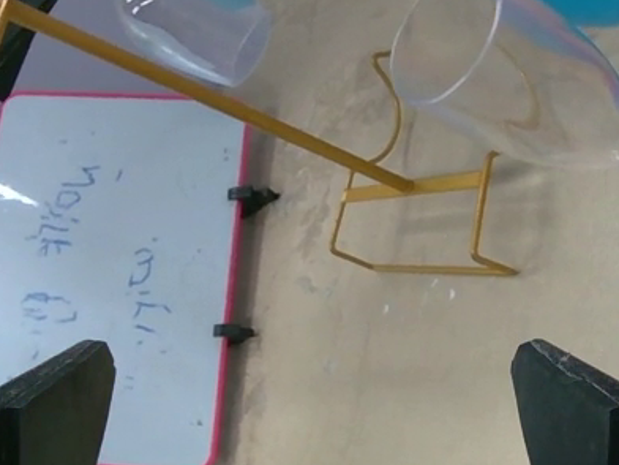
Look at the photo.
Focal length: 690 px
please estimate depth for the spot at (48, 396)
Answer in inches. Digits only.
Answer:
4.5
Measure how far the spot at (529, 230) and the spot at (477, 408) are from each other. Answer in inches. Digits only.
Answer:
4.9
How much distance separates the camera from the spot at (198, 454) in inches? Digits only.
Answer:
26.4
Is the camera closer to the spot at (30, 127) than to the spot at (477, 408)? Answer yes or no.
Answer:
no
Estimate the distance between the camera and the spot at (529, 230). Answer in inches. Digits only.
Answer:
17.9
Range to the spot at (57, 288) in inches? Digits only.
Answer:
28.9
